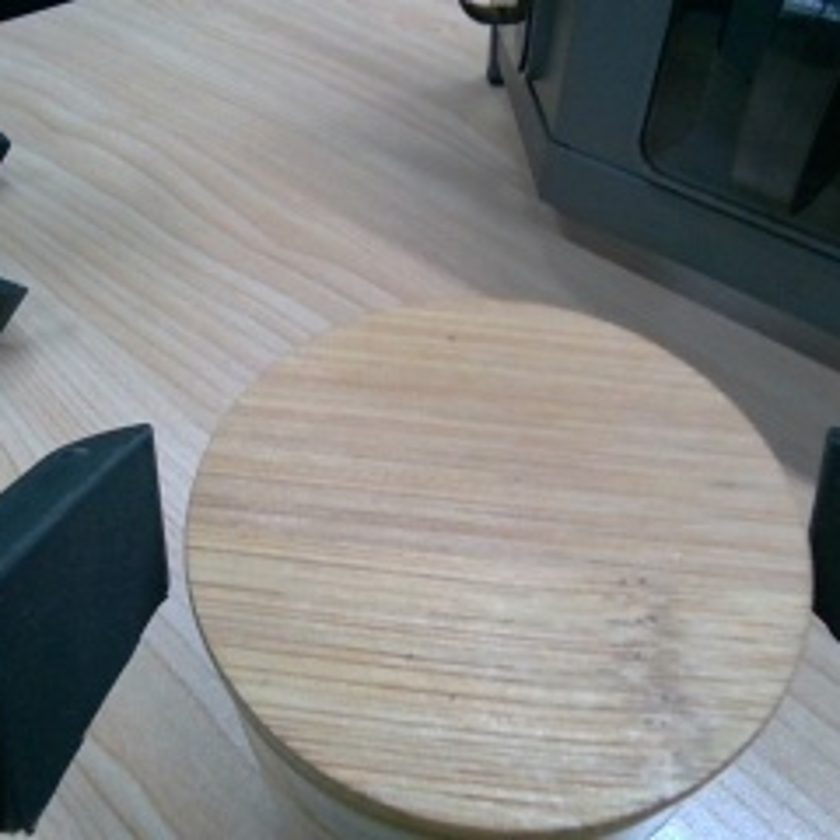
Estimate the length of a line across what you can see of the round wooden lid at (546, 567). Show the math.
Physical size ≈ 6.4 cm
Endpoints: (190, 567), (810, 567)
Apparent size = 810 - 190 = 620 px
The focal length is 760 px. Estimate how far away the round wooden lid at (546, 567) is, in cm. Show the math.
Distance from the camera = focal length * physical size / apparent size = 760 * 6.4 / 620 = 7.8 cm
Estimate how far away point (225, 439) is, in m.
0.089
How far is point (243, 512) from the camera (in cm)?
8.2
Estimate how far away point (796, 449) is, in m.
0.201
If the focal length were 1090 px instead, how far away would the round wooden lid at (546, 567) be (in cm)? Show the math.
Distance from the camera = focal length * physical size / apparent size = 1090 * 6.4 / 620 = 11.3 cm
